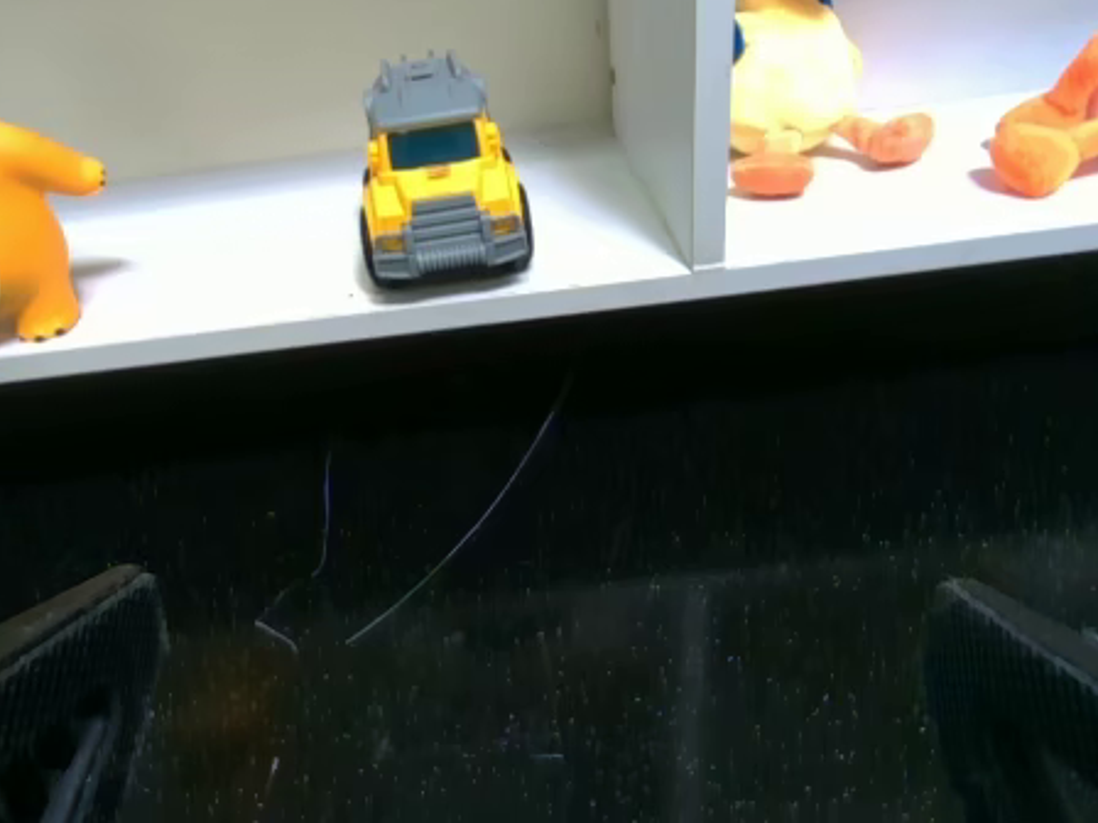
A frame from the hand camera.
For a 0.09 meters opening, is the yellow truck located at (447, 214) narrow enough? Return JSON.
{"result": true}

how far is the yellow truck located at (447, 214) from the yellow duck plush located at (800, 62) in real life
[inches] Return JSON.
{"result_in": 6.6}

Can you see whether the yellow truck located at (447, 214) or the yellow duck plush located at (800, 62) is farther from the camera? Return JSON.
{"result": "yellow duck plush"}

